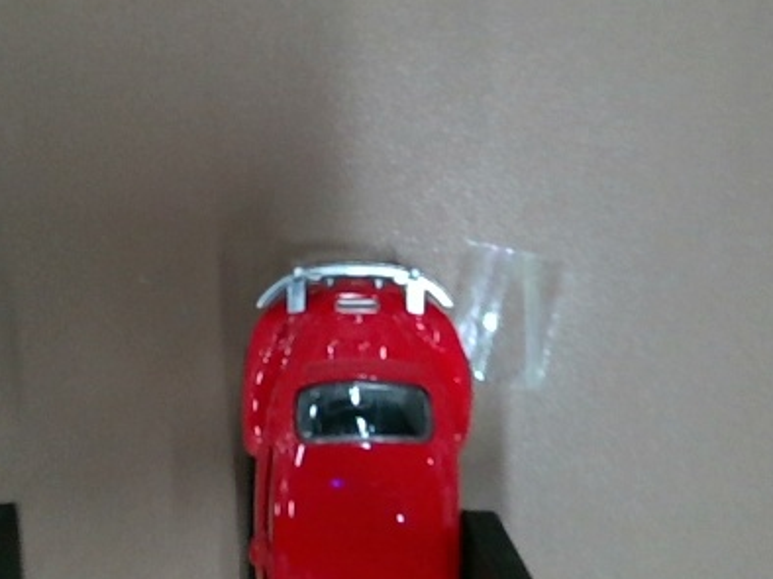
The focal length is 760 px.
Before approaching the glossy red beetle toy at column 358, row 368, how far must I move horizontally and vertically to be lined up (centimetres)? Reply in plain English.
The end effector points straight at the glossy red beetle toy after shifting 2.2 cm to the right and 4.1 cm up.
